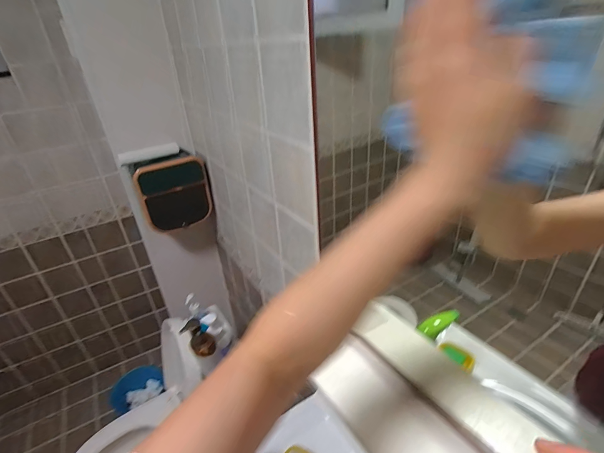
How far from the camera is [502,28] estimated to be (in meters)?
0.219

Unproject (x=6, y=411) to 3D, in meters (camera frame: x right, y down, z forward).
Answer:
(-1.534, 0.962, 1.602)

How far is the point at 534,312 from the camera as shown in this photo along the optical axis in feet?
7.174

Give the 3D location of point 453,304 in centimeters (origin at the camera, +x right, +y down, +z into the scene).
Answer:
(99.2, 52.2, 225.4)

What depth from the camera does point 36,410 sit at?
1.674m

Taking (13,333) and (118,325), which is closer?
(13,333)

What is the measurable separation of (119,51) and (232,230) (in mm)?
633

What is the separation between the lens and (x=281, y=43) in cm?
51.5

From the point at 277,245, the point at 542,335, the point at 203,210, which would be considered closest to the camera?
the point at 277,245

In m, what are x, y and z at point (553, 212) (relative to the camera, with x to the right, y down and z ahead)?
(0.302, -0.016, 0.426)

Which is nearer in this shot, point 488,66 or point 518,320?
point 488,66

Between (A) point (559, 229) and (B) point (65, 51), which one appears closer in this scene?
(A) point (559, 229)

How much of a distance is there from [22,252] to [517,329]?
2633mm

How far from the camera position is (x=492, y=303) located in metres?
2.270

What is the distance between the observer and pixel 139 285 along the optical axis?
5.712ft

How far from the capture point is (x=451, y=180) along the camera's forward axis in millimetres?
255

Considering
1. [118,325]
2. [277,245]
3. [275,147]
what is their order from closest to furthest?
1. [275,147]
2. [277,245]
3. [118,325]

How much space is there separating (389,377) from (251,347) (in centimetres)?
26.9

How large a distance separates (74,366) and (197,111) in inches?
63.54

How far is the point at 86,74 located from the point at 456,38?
3.372 ft

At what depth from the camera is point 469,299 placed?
7.550 ft

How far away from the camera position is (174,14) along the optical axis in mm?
883

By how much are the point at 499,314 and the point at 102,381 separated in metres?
2.436
